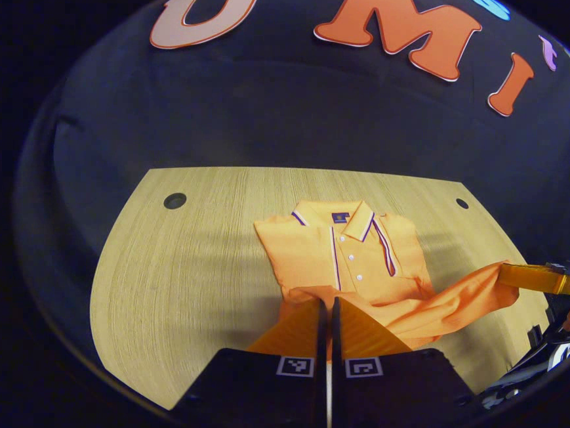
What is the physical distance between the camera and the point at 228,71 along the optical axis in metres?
0.318

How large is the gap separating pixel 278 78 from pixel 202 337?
51.6 centimetres

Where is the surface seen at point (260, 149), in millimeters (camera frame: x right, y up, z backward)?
(-66, 176, -492)

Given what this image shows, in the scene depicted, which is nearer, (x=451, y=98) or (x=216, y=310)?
(x=216, y=310)

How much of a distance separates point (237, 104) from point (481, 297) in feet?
1.787

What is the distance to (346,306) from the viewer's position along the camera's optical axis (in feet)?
0.410

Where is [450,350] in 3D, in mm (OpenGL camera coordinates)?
(240, -250, -179)

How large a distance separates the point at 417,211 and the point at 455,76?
0.419 m

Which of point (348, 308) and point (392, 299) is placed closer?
point (348, 308)

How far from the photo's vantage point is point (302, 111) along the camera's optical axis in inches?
15.90

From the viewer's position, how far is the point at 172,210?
0.417 m

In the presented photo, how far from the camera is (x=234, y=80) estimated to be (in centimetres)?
33.5

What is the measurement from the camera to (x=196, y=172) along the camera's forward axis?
53.0 centimetres

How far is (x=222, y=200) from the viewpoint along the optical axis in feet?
1.480

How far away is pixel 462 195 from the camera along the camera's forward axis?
514 millimetres

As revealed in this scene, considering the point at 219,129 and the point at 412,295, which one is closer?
the point at 412,295

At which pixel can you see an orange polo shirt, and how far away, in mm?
(360, 260), 336 mm

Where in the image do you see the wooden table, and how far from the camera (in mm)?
(189,267), 316 mm

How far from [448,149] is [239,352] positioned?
2.300 ft
